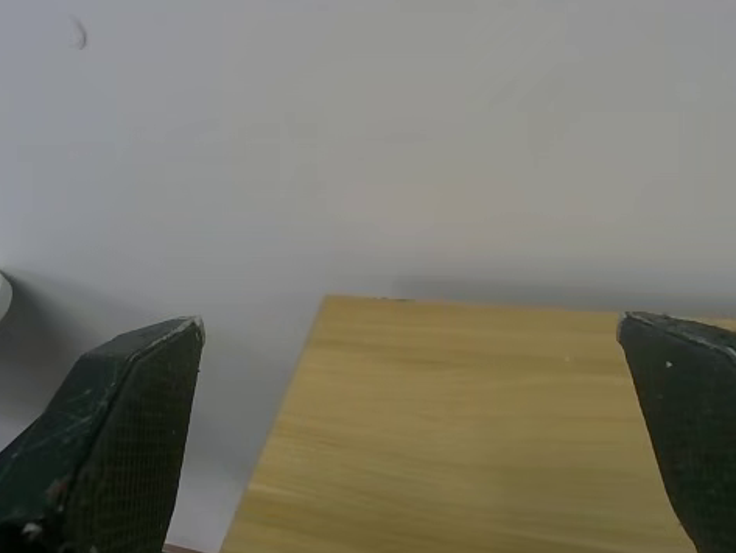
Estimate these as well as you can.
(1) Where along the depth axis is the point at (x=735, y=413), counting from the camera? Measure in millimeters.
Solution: 72 mm
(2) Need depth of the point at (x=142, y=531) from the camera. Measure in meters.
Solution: 0.070 m
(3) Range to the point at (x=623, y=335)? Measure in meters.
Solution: 0.103 m
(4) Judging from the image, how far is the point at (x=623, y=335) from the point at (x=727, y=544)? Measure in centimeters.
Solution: 3.8 cm
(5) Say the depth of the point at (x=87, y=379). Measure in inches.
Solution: 2.8 in
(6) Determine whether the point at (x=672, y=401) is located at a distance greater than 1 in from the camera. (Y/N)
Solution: Y
